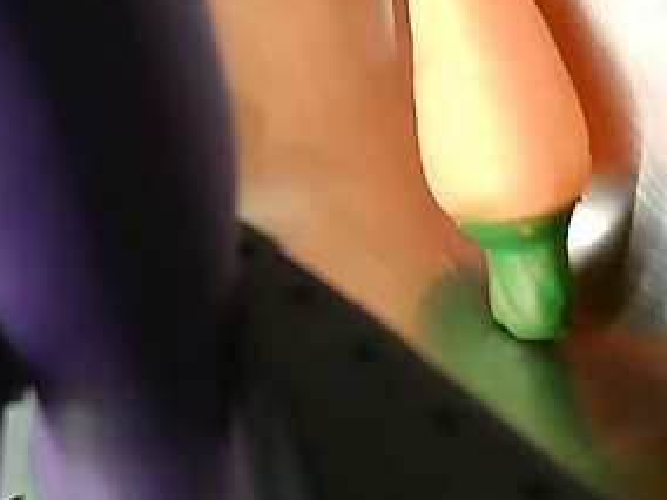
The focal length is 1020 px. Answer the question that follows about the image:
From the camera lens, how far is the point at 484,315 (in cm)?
27.6

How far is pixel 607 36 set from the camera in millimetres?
250

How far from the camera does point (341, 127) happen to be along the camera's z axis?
0.950ft

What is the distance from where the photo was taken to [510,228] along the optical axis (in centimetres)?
25.6

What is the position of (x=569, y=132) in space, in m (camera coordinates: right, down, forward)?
(0.062, -0.031, 0.256)

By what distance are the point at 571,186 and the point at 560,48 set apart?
0.038m

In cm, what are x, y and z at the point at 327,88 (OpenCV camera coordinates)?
(-0.1, -4.6, 28.8)

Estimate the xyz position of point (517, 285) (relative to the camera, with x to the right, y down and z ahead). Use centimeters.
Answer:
(4.8, 0.9, 26.1)

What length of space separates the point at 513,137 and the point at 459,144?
0.014 m

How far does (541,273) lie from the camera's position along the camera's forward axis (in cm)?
25.8

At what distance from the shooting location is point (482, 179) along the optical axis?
0.833 feet

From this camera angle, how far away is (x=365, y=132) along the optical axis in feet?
0.957

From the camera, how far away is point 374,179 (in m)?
0.291

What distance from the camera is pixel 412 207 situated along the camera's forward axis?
0.958 feet
